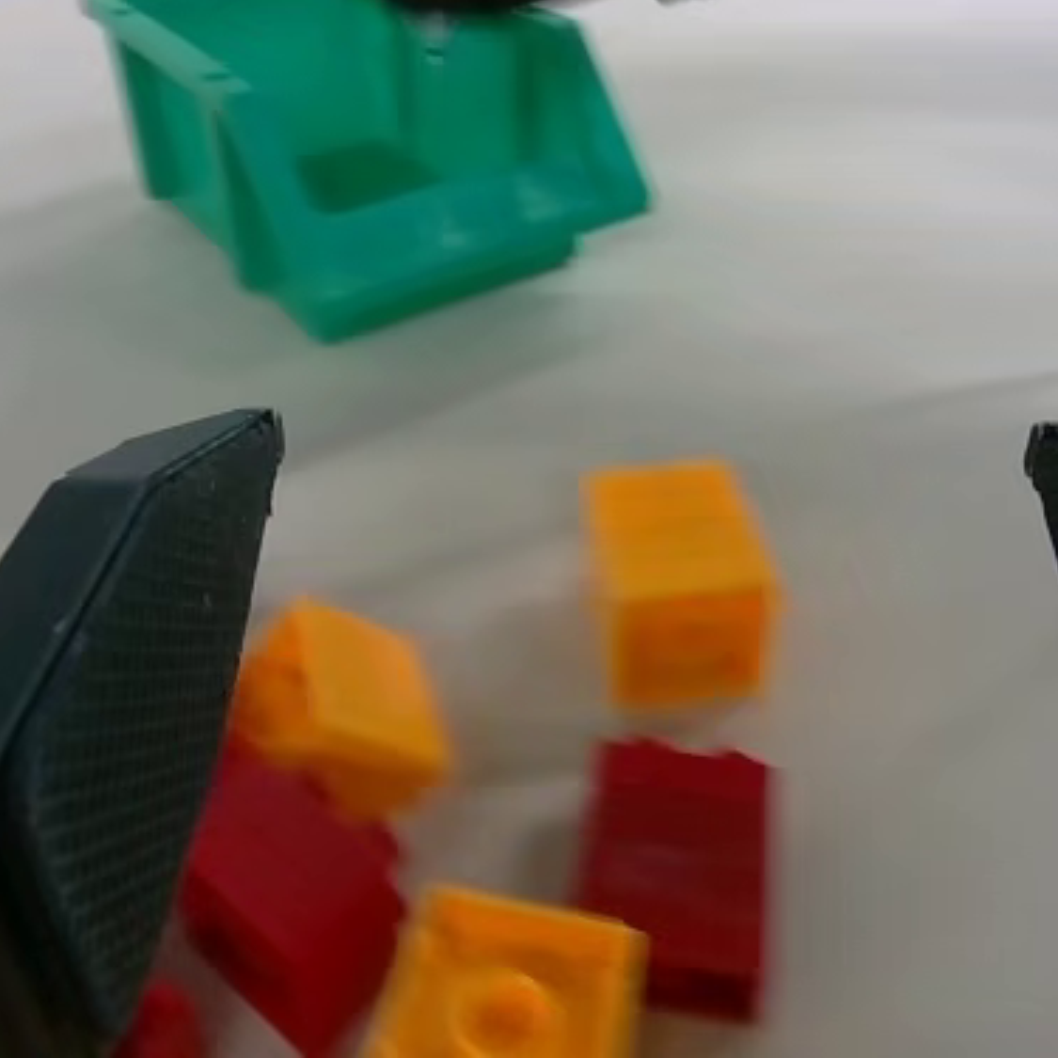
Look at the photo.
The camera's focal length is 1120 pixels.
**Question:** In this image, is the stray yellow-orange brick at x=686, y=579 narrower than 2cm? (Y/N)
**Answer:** N

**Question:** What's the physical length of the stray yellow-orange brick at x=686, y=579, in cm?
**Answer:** 4.7cm

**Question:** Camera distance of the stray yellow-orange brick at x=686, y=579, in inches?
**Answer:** 8.0in

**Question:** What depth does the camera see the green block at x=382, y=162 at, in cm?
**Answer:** 42.0cm

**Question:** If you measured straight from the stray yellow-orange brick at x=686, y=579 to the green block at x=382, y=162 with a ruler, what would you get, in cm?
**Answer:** 26.5cm

